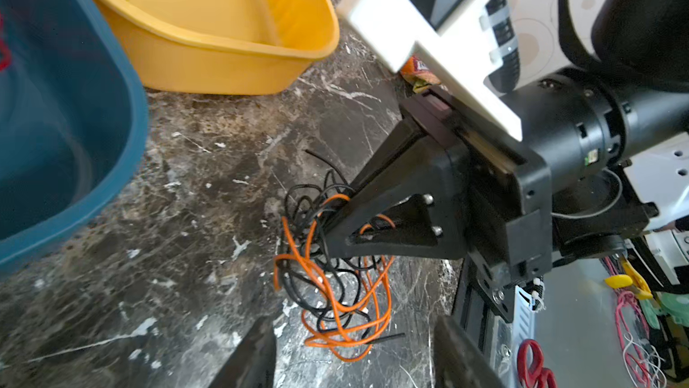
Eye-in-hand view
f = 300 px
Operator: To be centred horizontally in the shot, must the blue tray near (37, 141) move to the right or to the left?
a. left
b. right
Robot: b
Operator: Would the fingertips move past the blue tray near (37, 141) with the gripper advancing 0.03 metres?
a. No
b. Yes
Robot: a
